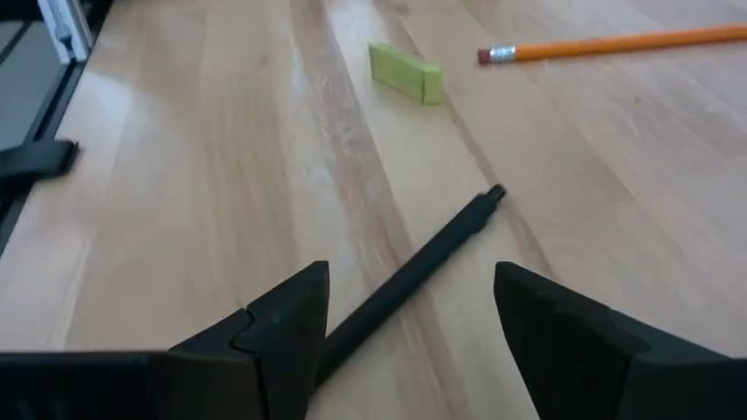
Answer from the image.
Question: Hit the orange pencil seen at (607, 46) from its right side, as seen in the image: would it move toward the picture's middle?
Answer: Yes.

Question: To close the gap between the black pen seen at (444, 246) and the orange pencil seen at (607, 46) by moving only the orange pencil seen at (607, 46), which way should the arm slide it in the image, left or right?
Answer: Left.

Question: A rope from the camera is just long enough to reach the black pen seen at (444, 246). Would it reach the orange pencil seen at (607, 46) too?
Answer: No.

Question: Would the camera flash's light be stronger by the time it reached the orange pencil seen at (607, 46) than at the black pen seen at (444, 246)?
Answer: No.

